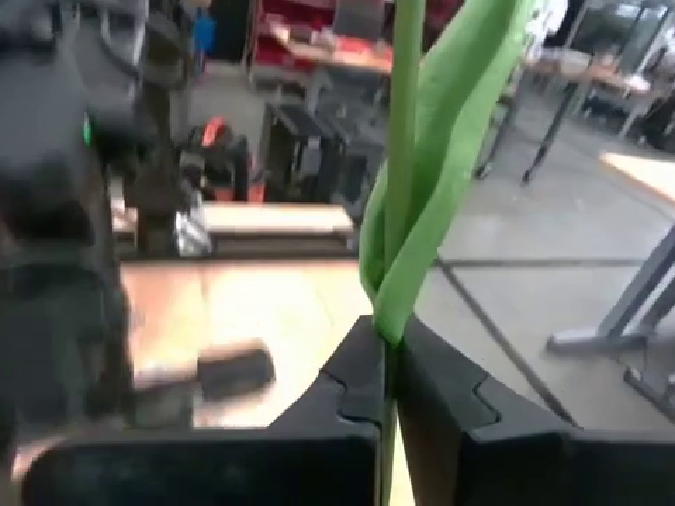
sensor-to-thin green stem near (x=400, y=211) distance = 91 mm.
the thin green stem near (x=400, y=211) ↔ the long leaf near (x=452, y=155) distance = 15 mm.
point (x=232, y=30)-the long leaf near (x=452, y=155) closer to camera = The long leaf near (x=452, y=155).
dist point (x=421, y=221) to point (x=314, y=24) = 4515 mm.
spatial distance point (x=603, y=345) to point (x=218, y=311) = 2238 mm.
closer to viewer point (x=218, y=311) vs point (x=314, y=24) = Point (x=218, y=311).
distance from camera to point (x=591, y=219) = 3618 mm.
